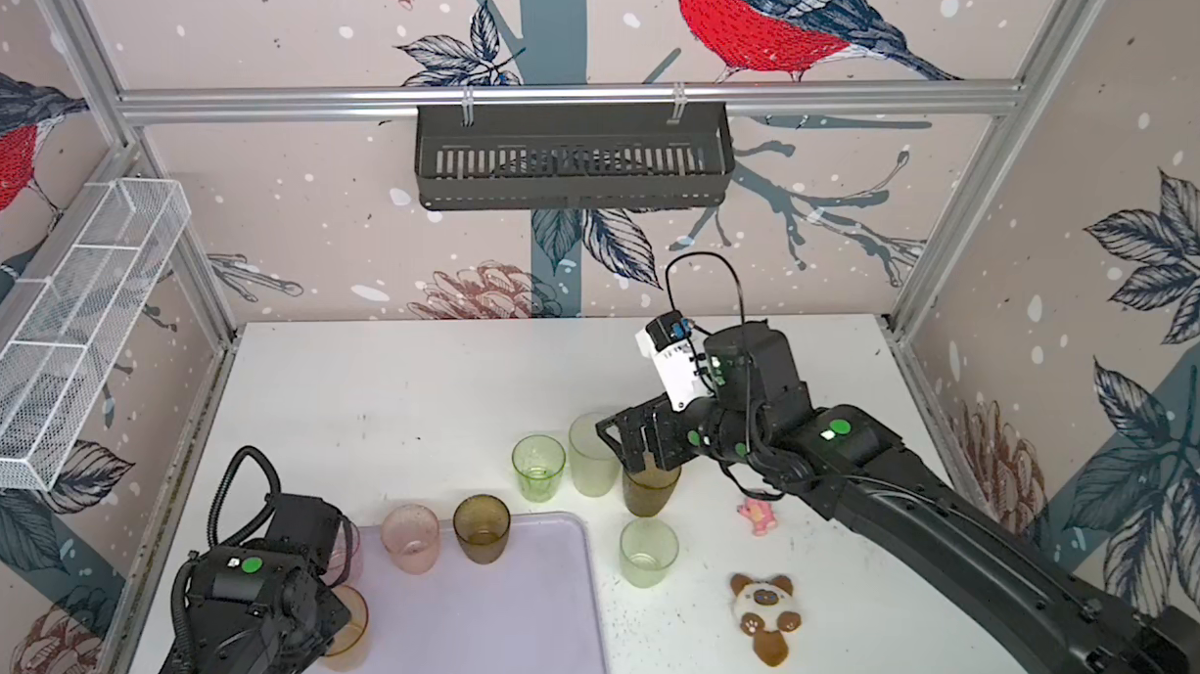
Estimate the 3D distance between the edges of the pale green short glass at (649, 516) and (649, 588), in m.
0.094
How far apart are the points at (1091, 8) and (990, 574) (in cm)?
77.3
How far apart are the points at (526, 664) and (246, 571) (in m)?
0.422
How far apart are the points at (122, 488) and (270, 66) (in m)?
0.603
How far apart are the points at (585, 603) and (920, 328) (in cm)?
78.9
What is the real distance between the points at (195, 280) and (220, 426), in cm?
24.9
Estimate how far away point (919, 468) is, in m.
0.530
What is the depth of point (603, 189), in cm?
106.1
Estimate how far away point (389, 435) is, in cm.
108.2
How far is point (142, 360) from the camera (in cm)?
103.8
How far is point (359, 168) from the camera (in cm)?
103.9
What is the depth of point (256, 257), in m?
1.173
